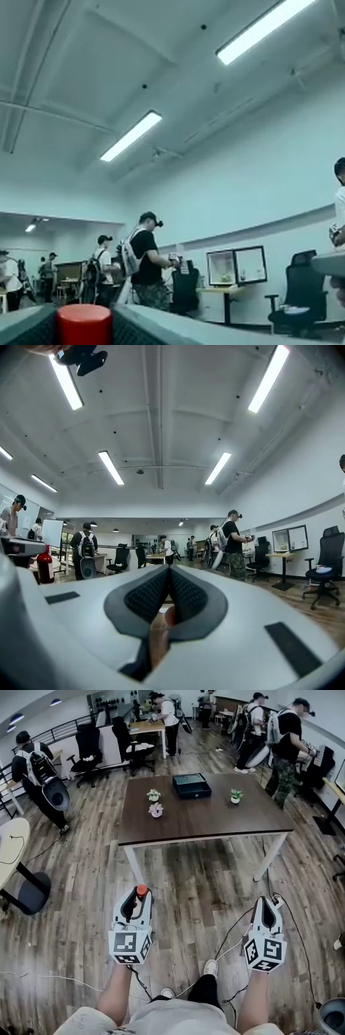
### Give the depth of the spot at pixel [8, 54] relative to the camera.
1.76 metres

### What depth does the camera see the spot at pixel [211, 169] at?
3.68 metres

### distance the spot at pixel [64, 53] and the spot at pixel [31, 206]
2.61 metres

### Between the spot at pixel [31, 206] and the spot at pixel [64, 53], which is at greater depth?
the spot at pixel [31, 206]

### From the camera, how far is the spot at pixel [163, 129]?
3.61 metres

